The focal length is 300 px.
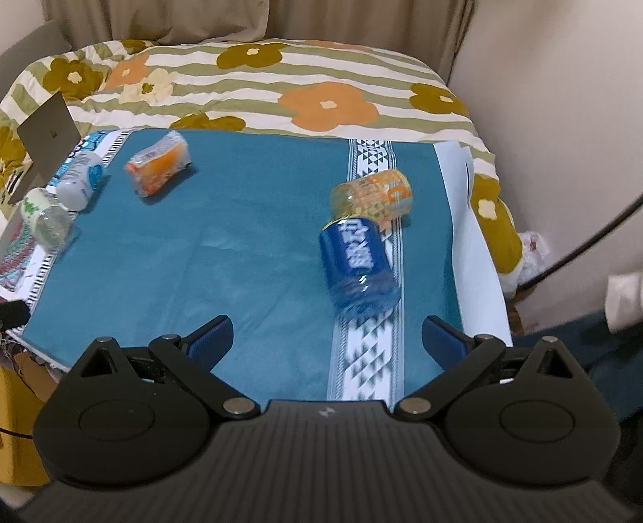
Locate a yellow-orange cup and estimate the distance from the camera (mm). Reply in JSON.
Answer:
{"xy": [372, 197], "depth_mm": 308}

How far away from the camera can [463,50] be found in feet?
3.397

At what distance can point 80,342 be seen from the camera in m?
0.237

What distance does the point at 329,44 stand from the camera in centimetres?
108.0

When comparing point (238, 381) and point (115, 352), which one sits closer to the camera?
point (115, 352)

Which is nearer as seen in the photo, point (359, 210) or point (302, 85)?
point (359, 210)

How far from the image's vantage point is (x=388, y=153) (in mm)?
435

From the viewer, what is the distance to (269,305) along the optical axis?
0.292m

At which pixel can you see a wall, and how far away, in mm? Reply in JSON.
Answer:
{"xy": [563, 121], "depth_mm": 547}

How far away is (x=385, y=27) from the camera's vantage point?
1.115 metres

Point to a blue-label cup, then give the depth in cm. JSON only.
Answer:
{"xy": [356, 260], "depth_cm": 26.0}

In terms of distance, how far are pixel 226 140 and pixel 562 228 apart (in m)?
0.784

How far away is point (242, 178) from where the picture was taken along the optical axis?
1.254 ft

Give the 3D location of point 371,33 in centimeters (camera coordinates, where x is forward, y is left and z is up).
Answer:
(115.3, -21.7, 101.1)

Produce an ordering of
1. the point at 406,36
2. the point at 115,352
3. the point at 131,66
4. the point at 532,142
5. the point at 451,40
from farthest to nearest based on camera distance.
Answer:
1. the point at 406,36
2. the point at 451,40
3. the point at 131,66
4. the point at 532,142
5. the point at 115,352

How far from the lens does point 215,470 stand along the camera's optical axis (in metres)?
0.037

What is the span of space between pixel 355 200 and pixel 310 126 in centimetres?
52.4

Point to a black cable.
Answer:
[583, 250]

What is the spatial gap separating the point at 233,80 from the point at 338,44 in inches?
20.88

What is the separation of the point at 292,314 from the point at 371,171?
23.3 cm

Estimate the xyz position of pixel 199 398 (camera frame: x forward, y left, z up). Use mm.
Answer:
(58, 29, -34)
